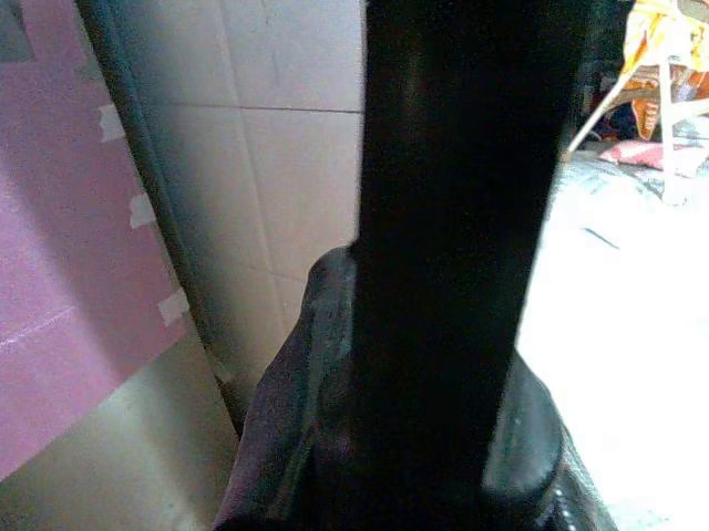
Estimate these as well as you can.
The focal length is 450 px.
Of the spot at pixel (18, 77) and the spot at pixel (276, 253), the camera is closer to the spot at pixel (18, 77).
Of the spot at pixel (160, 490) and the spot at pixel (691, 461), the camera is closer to the spot at pixel (160, 490).
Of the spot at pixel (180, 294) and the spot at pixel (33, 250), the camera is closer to the spot at pixel (33, 250).
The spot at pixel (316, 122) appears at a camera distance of 503 mm.
